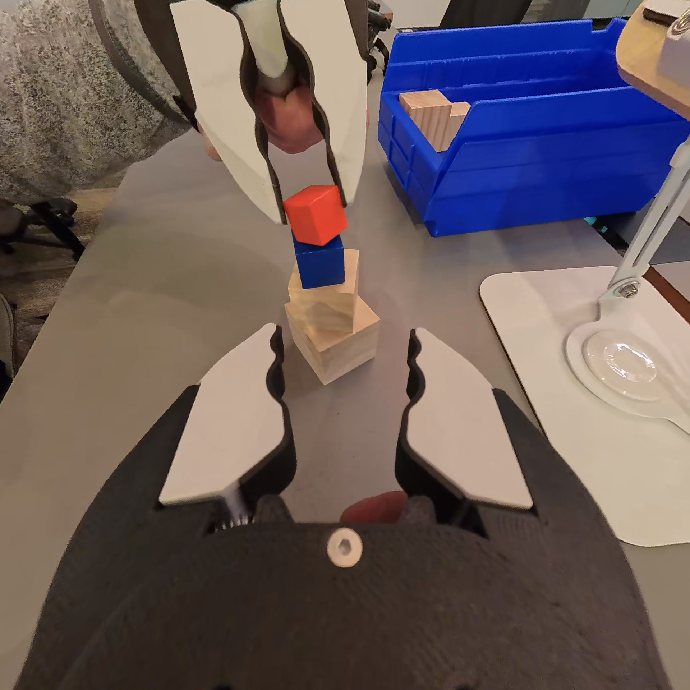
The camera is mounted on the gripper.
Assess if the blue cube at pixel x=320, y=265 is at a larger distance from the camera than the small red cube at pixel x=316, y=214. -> yes
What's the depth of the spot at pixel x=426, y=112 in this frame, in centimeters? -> 34.2 cm
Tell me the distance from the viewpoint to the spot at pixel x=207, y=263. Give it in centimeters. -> 31.0 cm
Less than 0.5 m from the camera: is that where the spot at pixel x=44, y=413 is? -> yes
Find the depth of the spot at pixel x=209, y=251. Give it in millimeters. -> 320 mm
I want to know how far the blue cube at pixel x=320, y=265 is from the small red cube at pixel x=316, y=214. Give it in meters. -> 0.029 m
